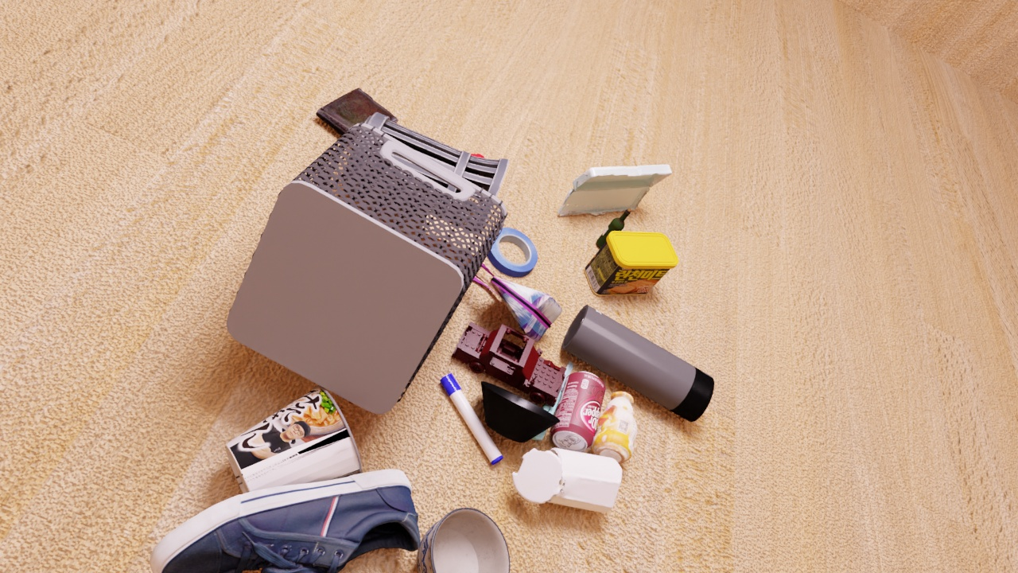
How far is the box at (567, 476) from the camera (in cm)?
99.6
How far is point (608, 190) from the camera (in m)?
1.34
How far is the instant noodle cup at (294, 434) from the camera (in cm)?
85.7
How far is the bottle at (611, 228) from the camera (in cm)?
132.4
